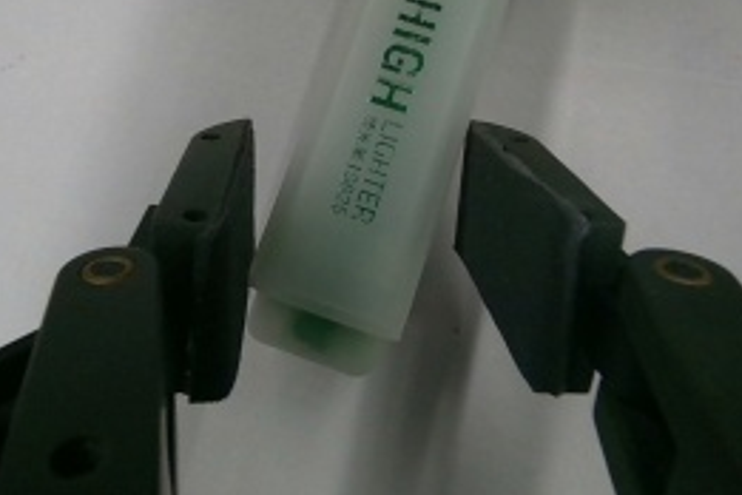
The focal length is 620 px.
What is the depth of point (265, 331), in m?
0.09
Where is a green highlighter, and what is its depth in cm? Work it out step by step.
Pixel: (351, 226)
Endpoints: (334, 59), (471, 105)
Span in pixels = √((471 − 334)² + (105 − 59)²) = 145 px
Real span ≈ 2.1 cm
Distance from the camera = focal length × real span / span in pixels = 620 × 2.1 / 145 = 9.0 cm
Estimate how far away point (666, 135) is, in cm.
12.3
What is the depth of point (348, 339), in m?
0.09
